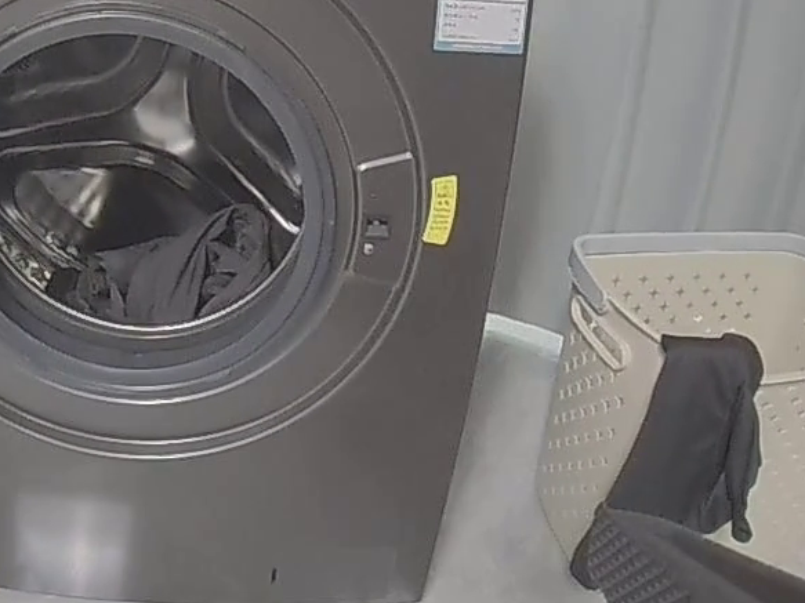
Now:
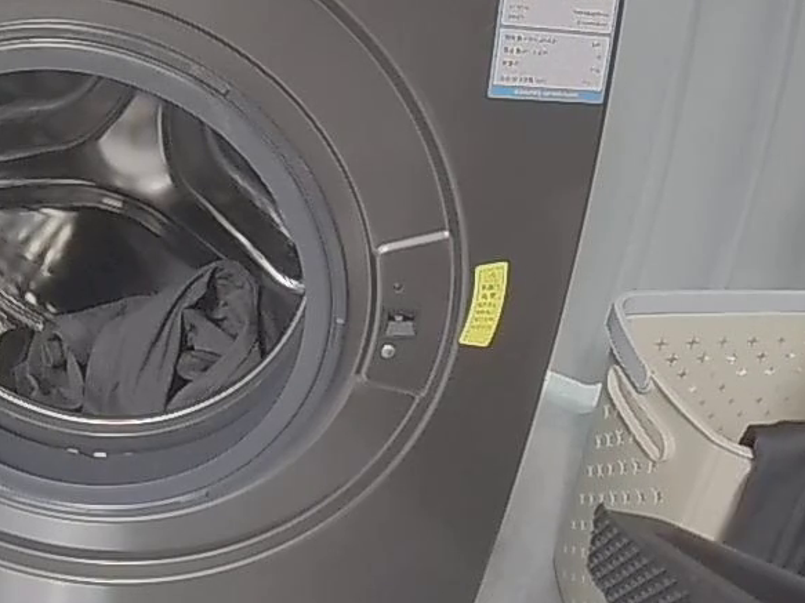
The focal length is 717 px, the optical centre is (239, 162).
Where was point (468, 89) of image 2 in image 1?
[420, 44]
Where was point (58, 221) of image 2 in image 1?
[98, 180]
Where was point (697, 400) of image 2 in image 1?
[649, 323]
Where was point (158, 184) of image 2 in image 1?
[183, 145]
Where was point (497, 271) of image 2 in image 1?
[449, 183]
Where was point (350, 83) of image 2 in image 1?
[333, 41]
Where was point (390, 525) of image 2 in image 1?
[376, 401]
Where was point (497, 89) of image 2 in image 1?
[441, 44]
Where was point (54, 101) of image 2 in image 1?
[100, 75]
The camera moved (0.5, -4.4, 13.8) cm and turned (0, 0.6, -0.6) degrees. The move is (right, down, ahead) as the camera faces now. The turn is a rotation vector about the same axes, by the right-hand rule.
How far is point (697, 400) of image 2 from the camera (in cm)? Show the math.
Match in image 1: (649, 323)
Lens distortion: too large to triangulate
Estimated depth ~ 70.9 cm
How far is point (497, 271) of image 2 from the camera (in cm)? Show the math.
Match in image 1: (449, 183)
Lens distortion: too large to triangulate
Estimated depth ~ 39.3 cm
